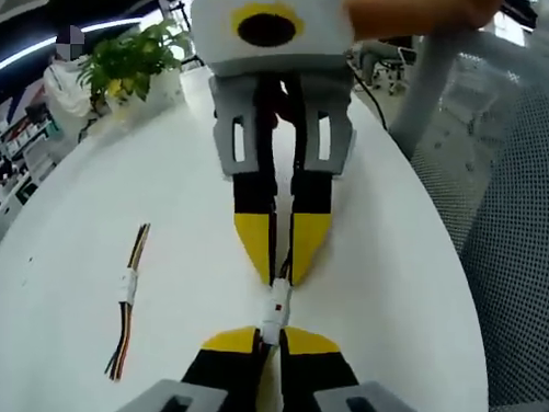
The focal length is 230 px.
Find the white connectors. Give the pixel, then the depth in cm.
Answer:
(276,308), 12.9 cm

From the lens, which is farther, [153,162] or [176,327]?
[153,162]

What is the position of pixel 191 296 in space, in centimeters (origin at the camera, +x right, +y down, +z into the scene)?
(-6.1, 6.5, 15.2)

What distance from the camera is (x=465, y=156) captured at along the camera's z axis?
1537mm

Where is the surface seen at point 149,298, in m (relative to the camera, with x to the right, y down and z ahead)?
(-0.100, 0.073, 0.155)

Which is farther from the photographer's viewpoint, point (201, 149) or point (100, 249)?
point (201, 149)

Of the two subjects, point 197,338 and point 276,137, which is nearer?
point 197,338

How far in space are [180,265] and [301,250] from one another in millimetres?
106

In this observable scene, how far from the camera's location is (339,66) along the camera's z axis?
0.107 metres

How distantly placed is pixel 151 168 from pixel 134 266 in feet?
0.636

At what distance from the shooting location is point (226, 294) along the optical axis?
149mm

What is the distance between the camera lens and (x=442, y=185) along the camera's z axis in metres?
0.186

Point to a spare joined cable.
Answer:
(127, 289)

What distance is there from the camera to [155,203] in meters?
0.249

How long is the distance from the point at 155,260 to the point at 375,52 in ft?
10.530

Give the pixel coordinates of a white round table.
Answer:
(66, 278)

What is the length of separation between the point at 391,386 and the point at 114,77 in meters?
0.784

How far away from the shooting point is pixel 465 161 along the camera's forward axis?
1.489 meters

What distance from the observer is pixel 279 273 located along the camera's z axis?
0.501 ft

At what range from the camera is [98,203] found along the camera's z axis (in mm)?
294
